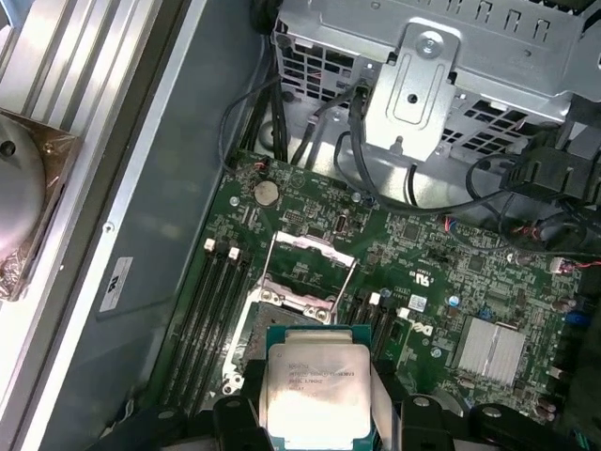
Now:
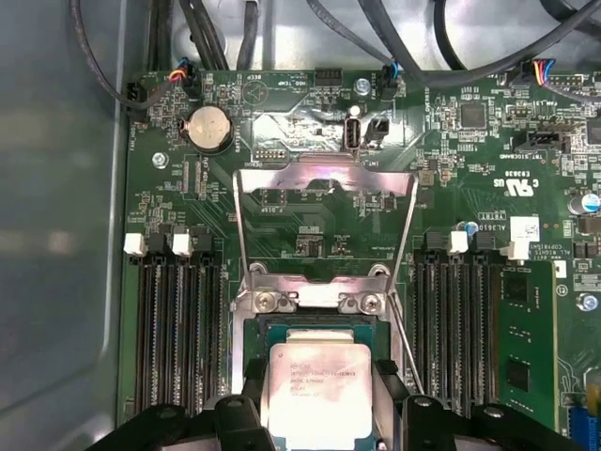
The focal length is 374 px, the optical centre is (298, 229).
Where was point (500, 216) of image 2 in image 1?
[407, 292]
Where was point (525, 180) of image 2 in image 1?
[426, 277]
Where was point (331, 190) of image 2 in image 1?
[318, 251]
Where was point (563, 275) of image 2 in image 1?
[429, 334]
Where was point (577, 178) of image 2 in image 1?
[455, 284]
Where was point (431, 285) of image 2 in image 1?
[356, 316]
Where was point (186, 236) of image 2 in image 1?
[237, 250]
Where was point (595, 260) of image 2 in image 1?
[449, 332]
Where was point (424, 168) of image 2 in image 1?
[374, 252]
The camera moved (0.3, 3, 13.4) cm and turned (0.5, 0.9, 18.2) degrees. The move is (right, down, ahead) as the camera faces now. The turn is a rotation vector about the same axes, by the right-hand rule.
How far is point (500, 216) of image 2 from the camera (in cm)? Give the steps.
Match in image 1: (407, 292)
Lens distortion: small
Without the rotation = (407, 292) rotated by (-0.5, -0.9, -18.2) degrees = (416, 259)
Disparity in x = 416 - 500 = -84 px
Pixels from centre = 416 - 298 = 118 px
Depth = (focal length * move right - pixels from centre * move ahead) / disparity = (374 * 0.3 - 118 * 13.4) / (-84) = (112.2 - 1581.2) / (-84) = -1469 / (-84) = 17.5 cm
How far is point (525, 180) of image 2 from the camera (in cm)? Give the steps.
Match in image 1: (426, 277)
Lens distortion: small
Without the rotation = (426, 277) rotated by (-0.5, -0.9, -18.2) degrees = (429, 239)
Disparity in x = 429 - 525 = -96 px
Pixels from centre = 429 - 298 = 131 px
Depth = (focal length * move right - pixels from centre * move ahead) / disparity = (374 * 0.3 - 131 * 13.4) / (-96) = (112.2 - 1755.4) / (-96) = -1643.2 / (-96) = 17.1 cm
